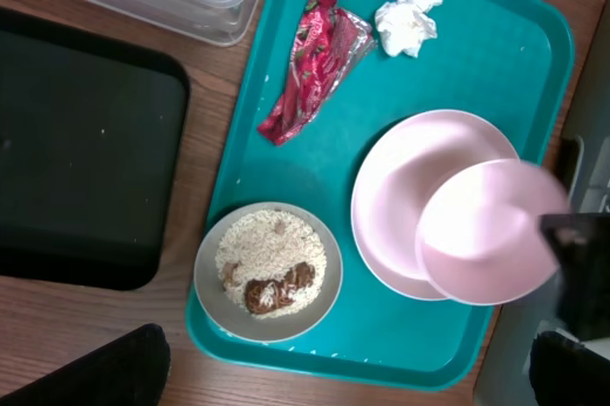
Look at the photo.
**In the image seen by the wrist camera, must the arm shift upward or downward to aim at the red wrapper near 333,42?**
up

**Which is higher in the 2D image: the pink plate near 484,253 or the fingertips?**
the pink plate near 484,253

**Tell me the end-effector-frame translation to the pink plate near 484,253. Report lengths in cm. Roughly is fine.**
13 right, then 12 down, then 24 forward

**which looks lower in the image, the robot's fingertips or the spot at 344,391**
the spot at 344,391

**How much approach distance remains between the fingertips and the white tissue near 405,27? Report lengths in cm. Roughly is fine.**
30

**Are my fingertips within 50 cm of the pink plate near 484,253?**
yep

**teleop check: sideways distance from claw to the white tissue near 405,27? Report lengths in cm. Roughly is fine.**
5 right

